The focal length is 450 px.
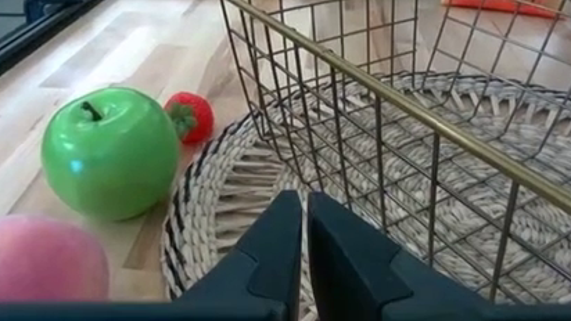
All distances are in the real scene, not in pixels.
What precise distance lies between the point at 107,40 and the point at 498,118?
1.275ft

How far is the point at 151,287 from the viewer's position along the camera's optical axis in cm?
21.9

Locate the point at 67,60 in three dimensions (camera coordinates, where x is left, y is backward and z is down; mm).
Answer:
(222, -438, -102)

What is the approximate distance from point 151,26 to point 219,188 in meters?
0.321

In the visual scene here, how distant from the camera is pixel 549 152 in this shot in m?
0.291

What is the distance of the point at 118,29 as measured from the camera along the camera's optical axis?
1.624ft

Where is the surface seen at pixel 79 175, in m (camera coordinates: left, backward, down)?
(0.105, -0.224, 0.007)

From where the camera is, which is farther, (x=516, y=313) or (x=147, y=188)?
(x=147, y=188)

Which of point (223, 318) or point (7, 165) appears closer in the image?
point (223, 318)

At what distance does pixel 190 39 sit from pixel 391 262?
1.459 feet

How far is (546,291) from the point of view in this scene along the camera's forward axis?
213mm

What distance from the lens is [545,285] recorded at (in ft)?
0.699

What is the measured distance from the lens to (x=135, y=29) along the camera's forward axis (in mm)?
495

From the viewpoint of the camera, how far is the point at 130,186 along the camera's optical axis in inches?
9.22

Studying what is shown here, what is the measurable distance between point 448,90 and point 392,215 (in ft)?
0.523

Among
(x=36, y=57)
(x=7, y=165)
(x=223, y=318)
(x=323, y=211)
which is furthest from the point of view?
(x=36, y=57)

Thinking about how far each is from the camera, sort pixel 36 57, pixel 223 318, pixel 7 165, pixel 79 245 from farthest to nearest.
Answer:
1. pixel 36 57
2. pixel 7 165
3. pixel 79 245
4. pixel 223 318

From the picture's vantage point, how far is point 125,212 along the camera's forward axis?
0.241 metres

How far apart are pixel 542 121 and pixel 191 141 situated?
0.802 ft

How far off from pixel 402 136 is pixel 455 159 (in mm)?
39

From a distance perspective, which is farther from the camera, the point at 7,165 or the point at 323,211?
the point at 7,165

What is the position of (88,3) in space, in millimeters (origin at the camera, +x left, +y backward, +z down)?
(263, -569, -209)

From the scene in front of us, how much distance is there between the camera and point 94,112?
23.8 cm
